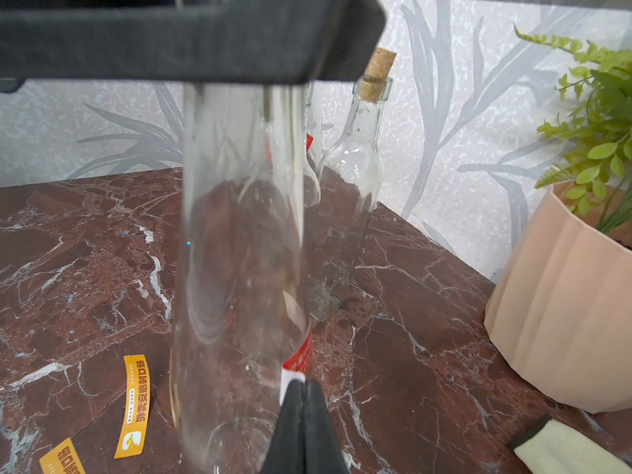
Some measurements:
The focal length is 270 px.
Question: Need to know the nearer one: the surface at (354,374) or the surface at (115,226).
Answer: the surface at (354,374)

Question: What depth does the camera see the surface at (91,171) at? Roughly is fine.
Answer: 55 centimetres

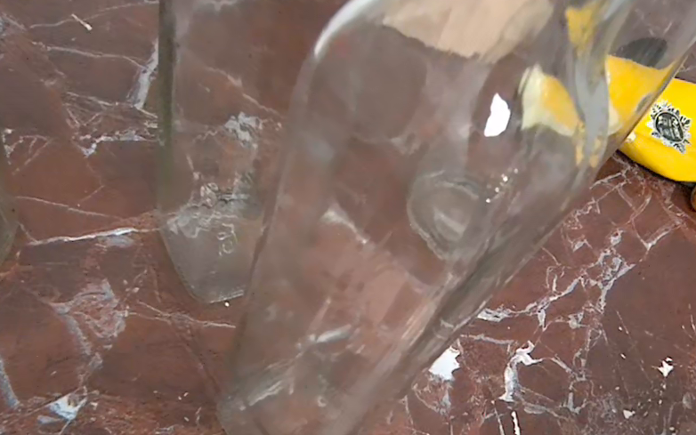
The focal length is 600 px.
Question: Need to know the nearer one: the surface at (66,30) or the surface at (68,358).
Answer: the surface at (68,358)

Question: What depth does the camera see the surface at (680,239) at? Roughly is fine.
Answer: 42 centimetres

